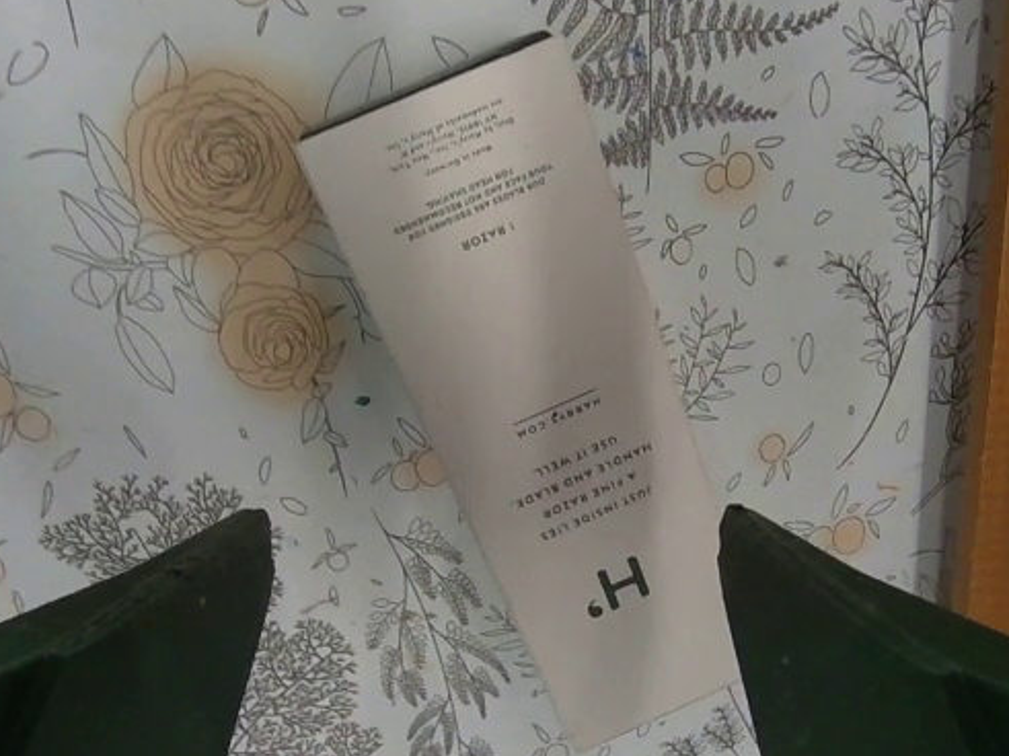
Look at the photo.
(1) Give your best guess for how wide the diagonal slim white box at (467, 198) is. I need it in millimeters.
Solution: 54 millimeters
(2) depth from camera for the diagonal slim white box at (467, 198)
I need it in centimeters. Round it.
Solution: 16 centimeters
